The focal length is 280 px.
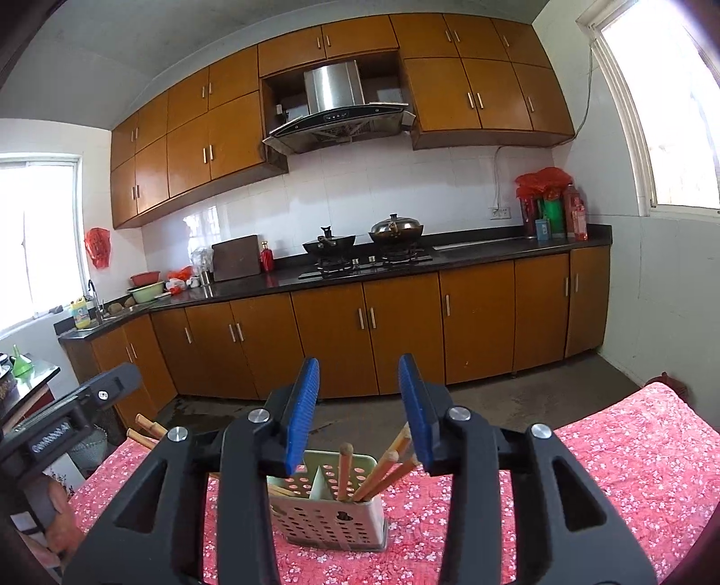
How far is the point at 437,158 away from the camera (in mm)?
1715

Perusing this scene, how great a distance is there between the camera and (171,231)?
204.6 centimetres

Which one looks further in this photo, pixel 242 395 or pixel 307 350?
pixel 242 395

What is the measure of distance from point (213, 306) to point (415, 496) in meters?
1.524

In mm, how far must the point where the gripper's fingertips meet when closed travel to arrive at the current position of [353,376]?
1452

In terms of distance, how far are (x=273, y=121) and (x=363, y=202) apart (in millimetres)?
860

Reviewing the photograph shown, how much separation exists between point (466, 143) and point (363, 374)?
163.5cm

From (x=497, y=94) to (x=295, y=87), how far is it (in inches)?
54.13

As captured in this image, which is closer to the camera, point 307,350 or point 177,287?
point 307,350

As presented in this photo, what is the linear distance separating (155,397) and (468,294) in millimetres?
2139

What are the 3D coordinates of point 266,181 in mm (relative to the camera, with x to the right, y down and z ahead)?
(-689, -828, 1865)

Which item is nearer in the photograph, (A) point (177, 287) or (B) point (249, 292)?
(B) point (249, 292)

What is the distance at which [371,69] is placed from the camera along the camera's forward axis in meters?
1.462

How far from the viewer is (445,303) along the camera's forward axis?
4.475 ft

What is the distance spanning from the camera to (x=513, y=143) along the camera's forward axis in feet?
5.084

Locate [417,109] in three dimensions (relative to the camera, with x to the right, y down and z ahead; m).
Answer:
(0.333, -1.054, 1.320)

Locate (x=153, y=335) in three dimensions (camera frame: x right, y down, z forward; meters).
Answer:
(-1.490, 0.305, 1.594)

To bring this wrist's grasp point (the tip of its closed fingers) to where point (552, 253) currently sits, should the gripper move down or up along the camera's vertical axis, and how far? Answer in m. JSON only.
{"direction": "up", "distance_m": 0.250}

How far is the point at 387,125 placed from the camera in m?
1.494

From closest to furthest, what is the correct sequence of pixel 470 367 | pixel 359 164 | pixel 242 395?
1. pixel 470 367
2. pixel 242 395
3. pixel 359 164

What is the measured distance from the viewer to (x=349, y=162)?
1781 millimetres

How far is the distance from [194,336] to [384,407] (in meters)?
1.275

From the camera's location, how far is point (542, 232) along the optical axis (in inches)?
58.32

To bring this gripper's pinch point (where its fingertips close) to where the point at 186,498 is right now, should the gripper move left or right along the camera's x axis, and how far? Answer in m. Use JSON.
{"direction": "left", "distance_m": 0.044}

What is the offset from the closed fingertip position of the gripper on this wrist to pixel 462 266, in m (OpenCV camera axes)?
(0.513, -0.169, 1.184)

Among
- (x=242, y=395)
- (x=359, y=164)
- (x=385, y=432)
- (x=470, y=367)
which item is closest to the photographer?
(x=385, y=432)

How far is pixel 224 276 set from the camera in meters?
1.959
